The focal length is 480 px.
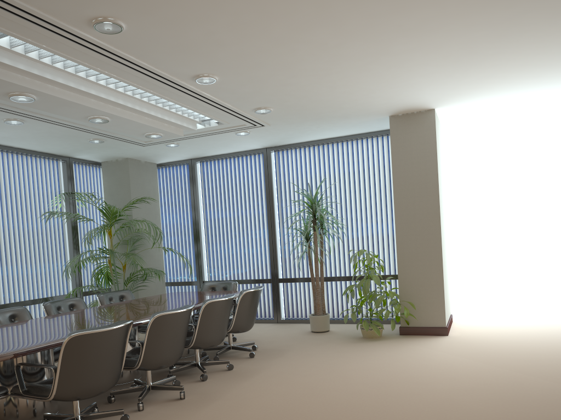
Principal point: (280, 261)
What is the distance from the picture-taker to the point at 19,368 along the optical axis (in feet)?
12.0

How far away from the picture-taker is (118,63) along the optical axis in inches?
164

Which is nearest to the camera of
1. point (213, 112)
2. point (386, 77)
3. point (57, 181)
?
point (386, 77)

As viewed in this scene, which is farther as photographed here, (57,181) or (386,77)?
(57,181)

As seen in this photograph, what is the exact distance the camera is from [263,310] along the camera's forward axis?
8606 mm

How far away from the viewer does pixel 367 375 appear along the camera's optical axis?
192 inches

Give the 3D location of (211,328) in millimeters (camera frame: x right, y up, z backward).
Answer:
(-728, -706, -5076)

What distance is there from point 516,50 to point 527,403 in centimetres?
317

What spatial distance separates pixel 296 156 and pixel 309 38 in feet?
14.1

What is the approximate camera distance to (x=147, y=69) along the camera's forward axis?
172 inches

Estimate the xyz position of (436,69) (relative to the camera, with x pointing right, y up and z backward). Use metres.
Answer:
(1.57, 1.94, -4.86)

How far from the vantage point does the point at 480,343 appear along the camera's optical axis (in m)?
5.93

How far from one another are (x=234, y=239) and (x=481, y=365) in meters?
4.98

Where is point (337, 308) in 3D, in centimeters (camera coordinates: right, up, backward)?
(95, -79, -813)

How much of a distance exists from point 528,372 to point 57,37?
16.4 ft

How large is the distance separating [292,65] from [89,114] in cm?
218

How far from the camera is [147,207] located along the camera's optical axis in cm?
879

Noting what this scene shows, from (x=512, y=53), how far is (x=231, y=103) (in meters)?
2.94

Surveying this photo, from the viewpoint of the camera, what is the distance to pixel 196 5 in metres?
3.29

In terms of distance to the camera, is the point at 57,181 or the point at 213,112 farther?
the point at 57,181

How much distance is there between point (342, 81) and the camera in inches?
199

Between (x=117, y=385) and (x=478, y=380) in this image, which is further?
(x=117, y=385)

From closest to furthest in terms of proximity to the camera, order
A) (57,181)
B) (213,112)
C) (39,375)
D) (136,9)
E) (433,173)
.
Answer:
1. (136,9)
2. (39,375)
3. (213,112)
4. (433,173)
5. (57,181)
